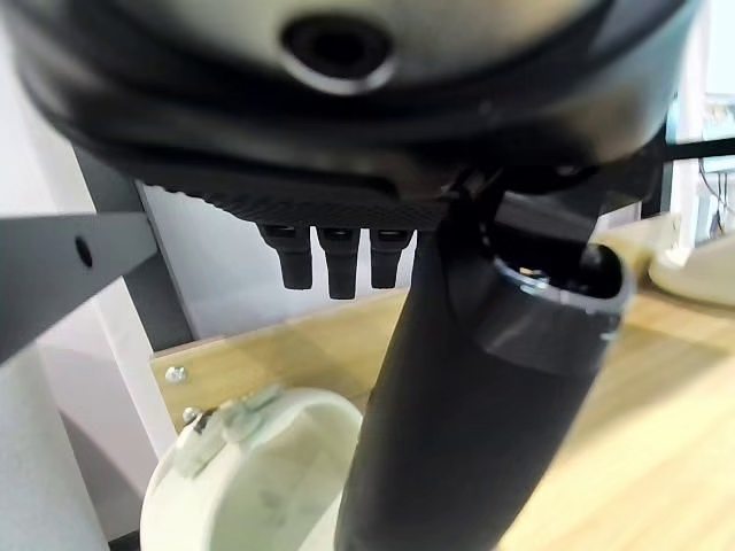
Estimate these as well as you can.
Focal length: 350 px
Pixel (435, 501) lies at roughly 0.07 m from the camera.
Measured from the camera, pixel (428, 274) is 0.06 m away.
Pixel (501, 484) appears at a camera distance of 0.07 m.
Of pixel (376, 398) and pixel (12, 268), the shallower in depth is pixel (12, 268).
